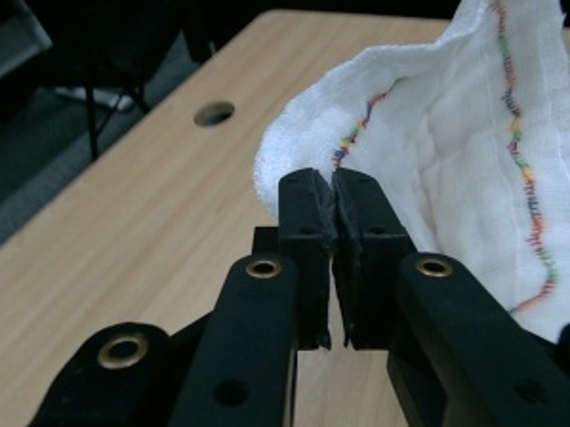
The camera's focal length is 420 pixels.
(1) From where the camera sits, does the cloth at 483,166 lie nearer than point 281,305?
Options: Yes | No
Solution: No
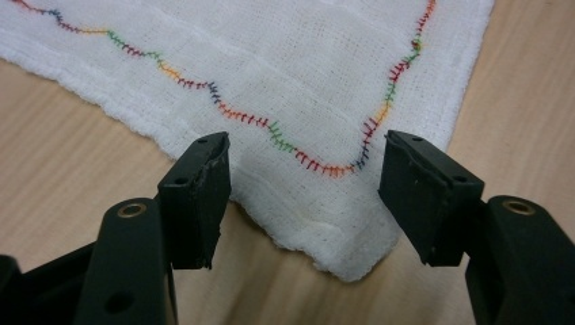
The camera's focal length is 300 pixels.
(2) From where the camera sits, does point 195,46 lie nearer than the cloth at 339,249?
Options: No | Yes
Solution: No
